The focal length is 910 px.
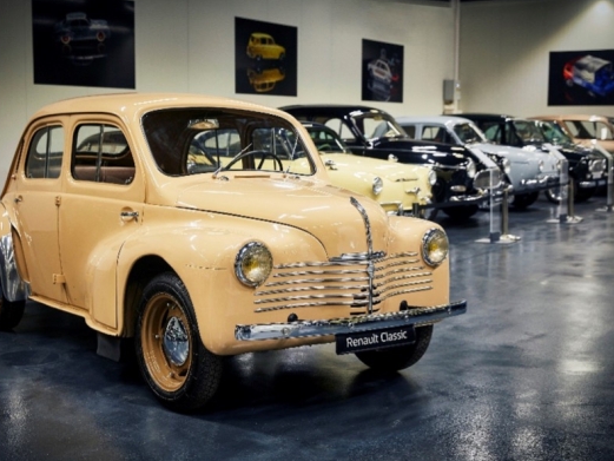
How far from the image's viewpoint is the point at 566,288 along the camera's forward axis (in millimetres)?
8678

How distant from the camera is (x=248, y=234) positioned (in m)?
4.70

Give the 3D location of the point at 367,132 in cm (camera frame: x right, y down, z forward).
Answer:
(94, -153, 1420)

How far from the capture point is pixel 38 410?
15.6ft

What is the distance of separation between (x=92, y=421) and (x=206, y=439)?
65cm

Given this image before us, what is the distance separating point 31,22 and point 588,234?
9.28 meters

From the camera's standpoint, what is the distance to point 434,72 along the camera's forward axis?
26.9 m

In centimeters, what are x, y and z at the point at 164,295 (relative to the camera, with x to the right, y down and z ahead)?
(-76, 35, 483)

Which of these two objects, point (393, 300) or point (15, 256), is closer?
point (393, 300)

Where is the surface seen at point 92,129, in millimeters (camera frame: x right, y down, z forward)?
(-1435, -678, 6033)

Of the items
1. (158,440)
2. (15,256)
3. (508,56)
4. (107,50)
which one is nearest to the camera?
(158,440)

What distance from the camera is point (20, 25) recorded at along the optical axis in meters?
14.5

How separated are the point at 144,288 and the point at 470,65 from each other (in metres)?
24.9

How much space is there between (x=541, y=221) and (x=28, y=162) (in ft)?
33.8

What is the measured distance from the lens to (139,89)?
16.6 meters

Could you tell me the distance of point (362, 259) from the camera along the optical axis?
491 centimetres

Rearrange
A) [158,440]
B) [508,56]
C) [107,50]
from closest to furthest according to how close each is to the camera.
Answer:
[158,440] → [107,50] → [508,56]

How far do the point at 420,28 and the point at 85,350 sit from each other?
21383mm

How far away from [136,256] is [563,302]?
4.43 m

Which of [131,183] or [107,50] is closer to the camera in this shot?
[131,183]

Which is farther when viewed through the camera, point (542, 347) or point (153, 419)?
point (542, 347)

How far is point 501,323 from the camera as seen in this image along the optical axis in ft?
23.3

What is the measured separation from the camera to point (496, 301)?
8.04m
